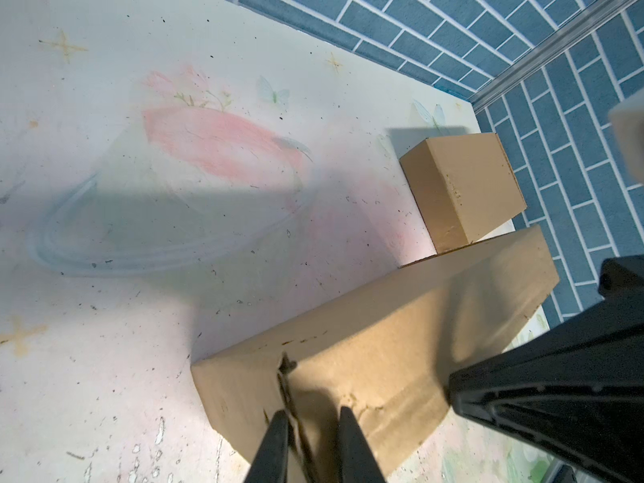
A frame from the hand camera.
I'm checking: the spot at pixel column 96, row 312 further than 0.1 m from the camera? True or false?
true

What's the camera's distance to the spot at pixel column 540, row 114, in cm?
I'd say 68.2 cm.

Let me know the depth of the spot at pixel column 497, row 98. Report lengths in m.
0.751 m or so.

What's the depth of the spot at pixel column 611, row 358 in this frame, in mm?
Estimated at 96 mm.

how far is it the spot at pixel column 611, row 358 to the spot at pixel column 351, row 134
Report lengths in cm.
Roughly 37.2 cm.

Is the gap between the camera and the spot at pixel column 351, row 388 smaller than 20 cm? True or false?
true

